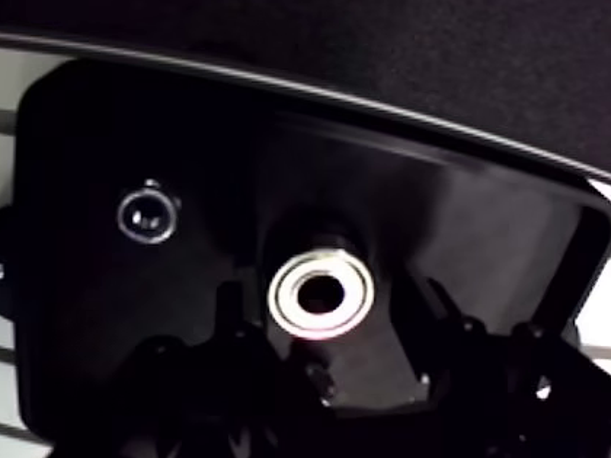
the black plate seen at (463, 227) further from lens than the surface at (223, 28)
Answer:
no
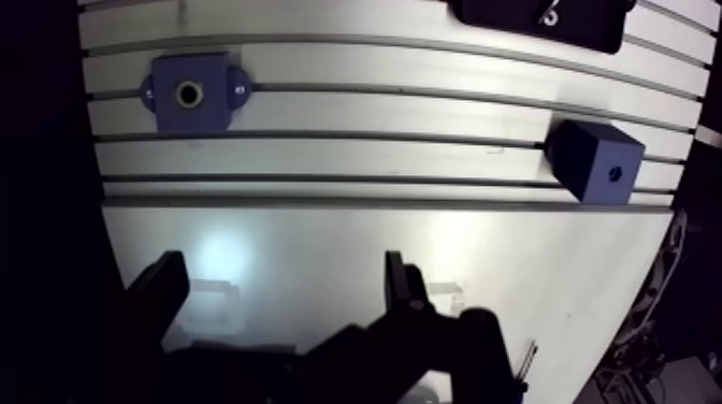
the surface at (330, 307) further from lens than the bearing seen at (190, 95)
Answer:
yes
